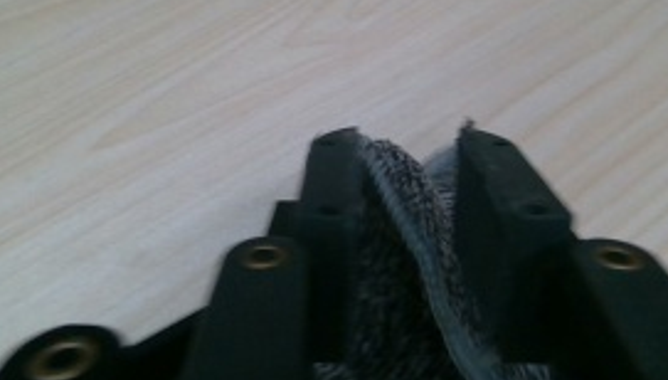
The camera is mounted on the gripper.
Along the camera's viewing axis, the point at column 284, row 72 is 18.9cm out.
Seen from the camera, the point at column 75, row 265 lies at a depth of 16.4cm.
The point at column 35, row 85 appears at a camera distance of 18.7cm.
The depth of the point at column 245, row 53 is 19.2cm.
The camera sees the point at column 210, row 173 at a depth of 17.5cm.
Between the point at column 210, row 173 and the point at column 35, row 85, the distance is 7.1cm.
